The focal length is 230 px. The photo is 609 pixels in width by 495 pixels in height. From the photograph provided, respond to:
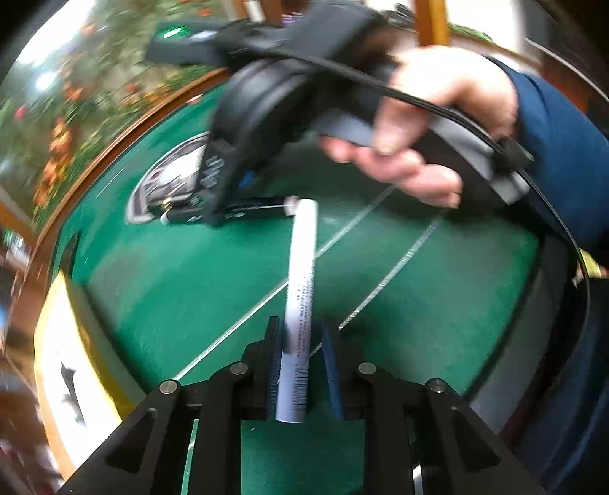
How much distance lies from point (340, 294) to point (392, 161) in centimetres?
8.0

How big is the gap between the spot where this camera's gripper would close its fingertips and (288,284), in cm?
2.5

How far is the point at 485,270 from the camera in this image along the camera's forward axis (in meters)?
0.12

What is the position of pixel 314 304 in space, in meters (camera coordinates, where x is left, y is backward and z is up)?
(-0.008, -0.138, -0.025)

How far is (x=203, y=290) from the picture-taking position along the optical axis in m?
0.16

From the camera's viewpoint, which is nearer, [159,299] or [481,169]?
[481,169]

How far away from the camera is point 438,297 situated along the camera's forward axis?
120 millimetres

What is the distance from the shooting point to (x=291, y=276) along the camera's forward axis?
0.470ft

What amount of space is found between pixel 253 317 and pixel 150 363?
0.319 feet

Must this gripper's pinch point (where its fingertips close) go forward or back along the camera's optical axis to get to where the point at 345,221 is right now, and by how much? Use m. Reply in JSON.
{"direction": "forward", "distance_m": 0.032}

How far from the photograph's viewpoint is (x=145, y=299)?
0.17 m

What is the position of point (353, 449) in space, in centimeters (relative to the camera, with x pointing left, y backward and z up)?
(-2.7, -9.1, -9.7)

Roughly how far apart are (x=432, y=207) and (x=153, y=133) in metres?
0.65

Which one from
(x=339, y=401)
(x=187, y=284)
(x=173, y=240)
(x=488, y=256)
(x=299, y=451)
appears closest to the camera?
(x=339, y=401)

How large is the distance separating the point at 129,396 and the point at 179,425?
0.10m

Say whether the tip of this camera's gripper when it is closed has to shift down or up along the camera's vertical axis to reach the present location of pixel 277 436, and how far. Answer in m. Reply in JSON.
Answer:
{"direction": "down", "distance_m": 0.061}

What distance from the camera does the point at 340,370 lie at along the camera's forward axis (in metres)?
0.08

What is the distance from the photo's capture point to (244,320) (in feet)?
0.47

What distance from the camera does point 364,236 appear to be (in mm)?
153

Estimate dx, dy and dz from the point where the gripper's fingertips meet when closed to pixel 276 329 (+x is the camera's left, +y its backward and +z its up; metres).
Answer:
(0.012, 0.024, 0.003)

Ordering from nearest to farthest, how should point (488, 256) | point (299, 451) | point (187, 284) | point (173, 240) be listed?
point (299, 451) < point (488, 256) < point (187, 284) < point (173, 240)

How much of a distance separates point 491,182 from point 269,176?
184 millimetres

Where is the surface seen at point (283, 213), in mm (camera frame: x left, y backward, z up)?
(13, -170, 36)

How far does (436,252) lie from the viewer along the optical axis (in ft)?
0.44

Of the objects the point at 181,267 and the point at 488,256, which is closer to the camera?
the point at 488,256

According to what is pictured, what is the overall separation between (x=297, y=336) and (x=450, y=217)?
134 mm

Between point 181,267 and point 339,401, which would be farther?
point 181,267
